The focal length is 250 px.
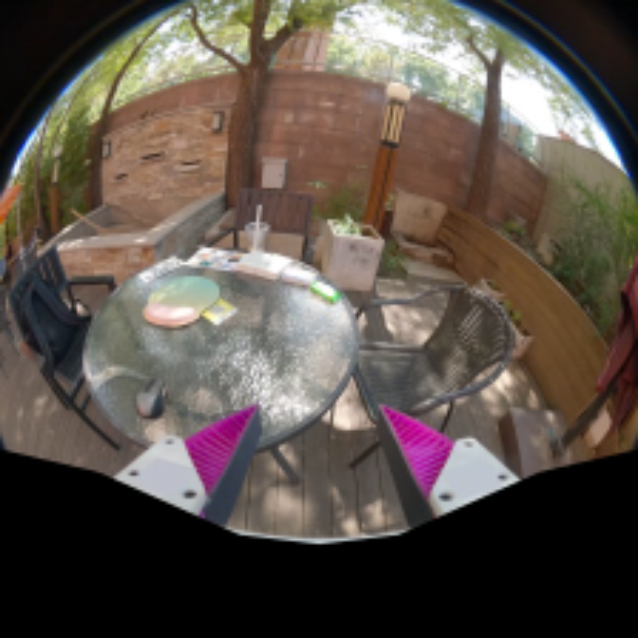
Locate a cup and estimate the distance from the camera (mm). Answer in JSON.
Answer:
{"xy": [254, 237], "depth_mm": 859}

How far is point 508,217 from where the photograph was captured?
10.517 ft

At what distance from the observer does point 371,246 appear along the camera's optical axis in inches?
78.14

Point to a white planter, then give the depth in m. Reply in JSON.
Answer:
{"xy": [351, 257], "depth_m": 2.031}

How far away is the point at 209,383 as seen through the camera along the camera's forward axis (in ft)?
1.474

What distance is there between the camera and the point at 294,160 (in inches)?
118.64

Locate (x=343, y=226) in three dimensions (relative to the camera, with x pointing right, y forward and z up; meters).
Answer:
(0.204, 2.034, 0.787)

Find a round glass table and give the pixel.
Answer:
(272,365)

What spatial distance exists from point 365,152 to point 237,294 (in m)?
3.326

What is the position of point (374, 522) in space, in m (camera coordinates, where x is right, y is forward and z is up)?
(0.239, 0.776, -0.886)

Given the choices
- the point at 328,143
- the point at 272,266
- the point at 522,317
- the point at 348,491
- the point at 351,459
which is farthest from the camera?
the point at 328,143

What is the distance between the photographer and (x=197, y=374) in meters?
0.459

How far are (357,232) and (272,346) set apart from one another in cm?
171.1

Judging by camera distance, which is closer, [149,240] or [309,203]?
[309,203]

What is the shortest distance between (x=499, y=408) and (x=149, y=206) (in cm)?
495.8

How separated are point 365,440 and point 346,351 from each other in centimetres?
77.9

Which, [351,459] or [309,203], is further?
[309,203]

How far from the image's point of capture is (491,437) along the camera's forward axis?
1159 millimetres

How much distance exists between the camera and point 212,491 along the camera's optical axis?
66 mm

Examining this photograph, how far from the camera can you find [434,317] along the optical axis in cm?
213.5
